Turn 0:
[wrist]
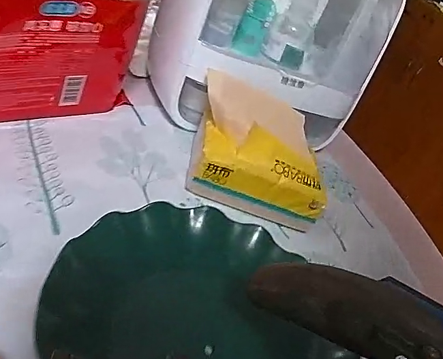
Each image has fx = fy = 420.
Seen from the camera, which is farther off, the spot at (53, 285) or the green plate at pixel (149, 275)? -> The green plate at pixel (149, 275).
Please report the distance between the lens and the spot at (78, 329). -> 23.7 cm.
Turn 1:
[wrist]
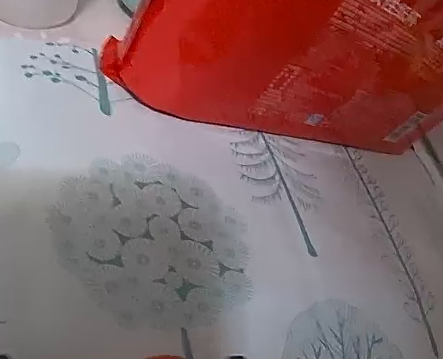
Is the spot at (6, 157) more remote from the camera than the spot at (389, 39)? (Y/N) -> N.
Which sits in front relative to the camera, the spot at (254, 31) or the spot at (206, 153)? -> The spot at (254, 31).
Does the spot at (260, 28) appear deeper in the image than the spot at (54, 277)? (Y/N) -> Y.
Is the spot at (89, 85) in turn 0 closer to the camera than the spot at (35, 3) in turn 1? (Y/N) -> N.
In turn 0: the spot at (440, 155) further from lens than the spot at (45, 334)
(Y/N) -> Y.
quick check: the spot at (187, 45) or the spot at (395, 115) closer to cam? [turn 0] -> The spot at (187, 45).
